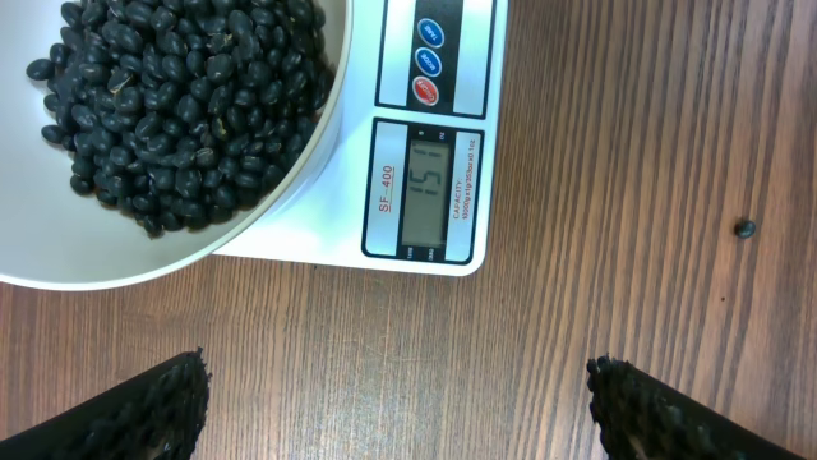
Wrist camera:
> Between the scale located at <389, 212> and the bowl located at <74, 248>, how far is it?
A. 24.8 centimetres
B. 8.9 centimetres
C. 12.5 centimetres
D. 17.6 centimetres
C. 12.5 centimetres
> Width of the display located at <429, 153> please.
2.0 centimetres.
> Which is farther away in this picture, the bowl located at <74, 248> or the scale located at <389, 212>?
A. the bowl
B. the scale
B. the scale
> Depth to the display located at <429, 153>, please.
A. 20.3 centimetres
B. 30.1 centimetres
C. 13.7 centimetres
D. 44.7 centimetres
A. 20.3 centimetres
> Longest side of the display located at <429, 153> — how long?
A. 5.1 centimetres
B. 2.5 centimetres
A. 5.1 centimetres
